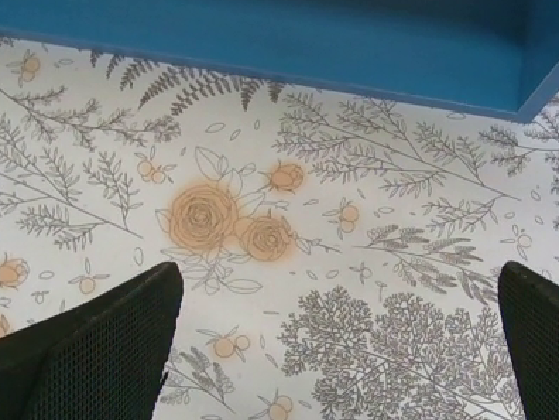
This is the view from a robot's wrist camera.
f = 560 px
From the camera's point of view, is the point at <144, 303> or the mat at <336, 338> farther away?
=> The mat at <336, 338> is the farther one.
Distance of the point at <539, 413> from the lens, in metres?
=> Depth: 0.111 metres.
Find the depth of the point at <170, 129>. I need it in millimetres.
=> The point at <170, 129> sits about 357 millimetres away.
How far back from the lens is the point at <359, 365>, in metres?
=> 0.315 metres or so.
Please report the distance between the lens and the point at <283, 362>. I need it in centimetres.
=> The camera is 32.0 centimetres from the point at <283, 362>.
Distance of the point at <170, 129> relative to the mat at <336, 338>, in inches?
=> My estimate is 6.5 inches.
